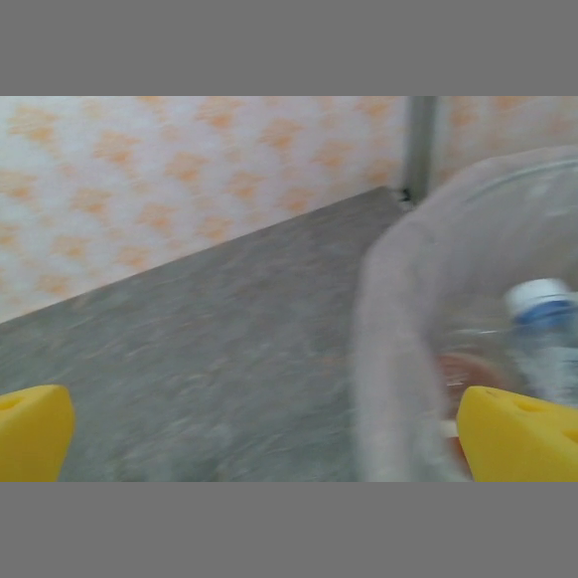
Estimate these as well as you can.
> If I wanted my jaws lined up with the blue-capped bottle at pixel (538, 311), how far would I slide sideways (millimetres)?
Right by 175 millimetres.
